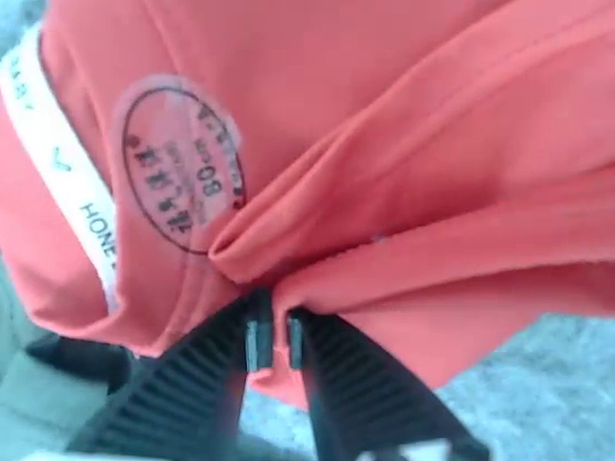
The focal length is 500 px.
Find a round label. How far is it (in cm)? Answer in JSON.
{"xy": [180, 140], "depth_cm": 9.5}
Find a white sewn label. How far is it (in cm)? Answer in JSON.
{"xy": [53, 146], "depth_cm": 9.2}
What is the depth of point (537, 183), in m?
0.122
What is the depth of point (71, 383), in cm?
10.9
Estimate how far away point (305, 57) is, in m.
0.104
